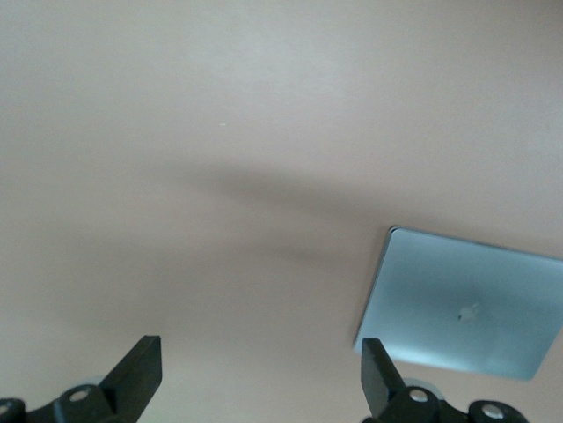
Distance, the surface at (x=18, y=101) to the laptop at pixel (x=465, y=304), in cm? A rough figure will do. Roughly 67 cm.
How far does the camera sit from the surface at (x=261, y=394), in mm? 558 mm or so.
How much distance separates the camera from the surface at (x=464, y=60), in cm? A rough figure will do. Close to 42 cm.
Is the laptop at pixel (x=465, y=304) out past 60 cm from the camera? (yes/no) no
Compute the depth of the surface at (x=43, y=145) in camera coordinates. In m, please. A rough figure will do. 0.44 m or so.
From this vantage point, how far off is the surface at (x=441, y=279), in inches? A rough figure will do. It's 20 in away.
